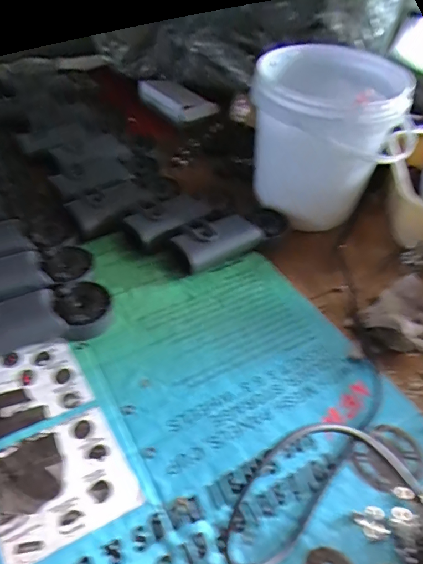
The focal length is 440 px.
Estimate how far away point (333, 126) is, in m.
0.495
